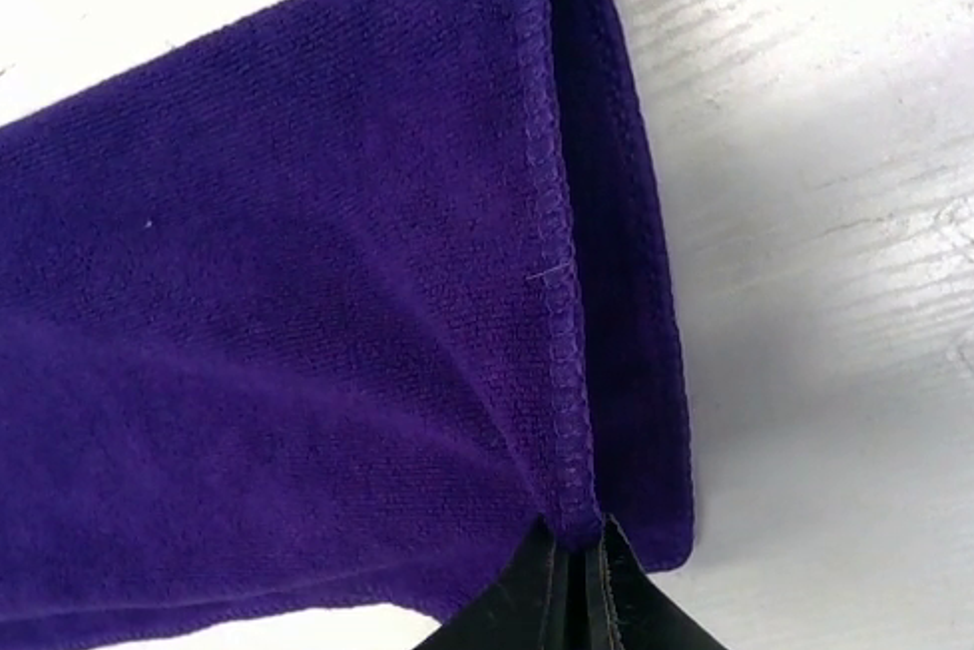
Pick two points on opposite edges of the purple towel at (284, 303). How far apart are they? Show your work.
Real span ≈ 14.2 cm
Edges: (255, 14), (316, 605)
Apparent span = √((316 − 255)² + (605 − 14)²) = 594 px
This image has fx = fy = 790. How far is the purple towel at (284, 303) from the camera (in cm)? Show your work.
Depth = focal length × real span / apparent span = 790 × 14.2 / 594 = 18.9 cm
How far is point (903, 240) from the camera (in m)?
0.145
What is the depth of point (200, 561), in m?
0.211
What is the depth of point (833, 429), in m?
0.163
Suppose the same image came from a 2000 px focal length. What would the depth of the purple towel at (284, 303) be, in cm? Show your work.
Depth = focal length × real span / apparent span = 2000 × 14.2 / 594 = 47.8 cm
